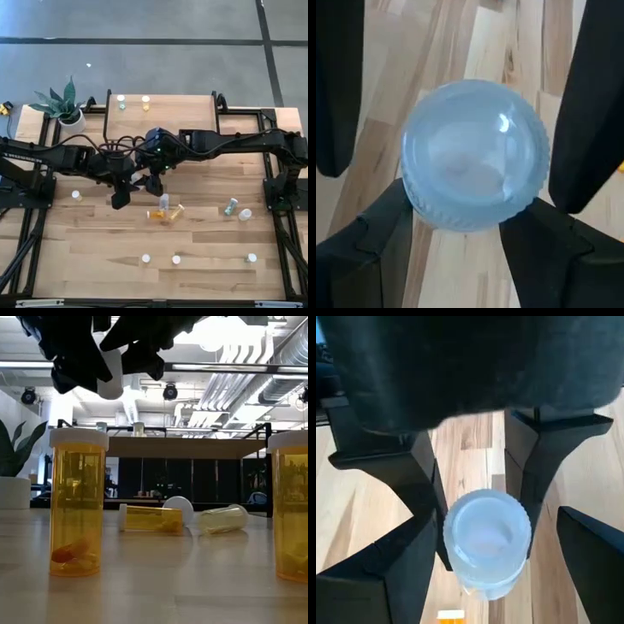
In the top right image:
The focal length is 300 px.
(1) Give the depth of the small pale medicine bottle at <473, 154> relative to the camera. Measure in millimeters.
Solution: 75 millimeters
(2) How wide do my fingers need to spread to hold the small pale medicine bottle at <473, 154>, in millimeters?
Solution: 37 millimeters
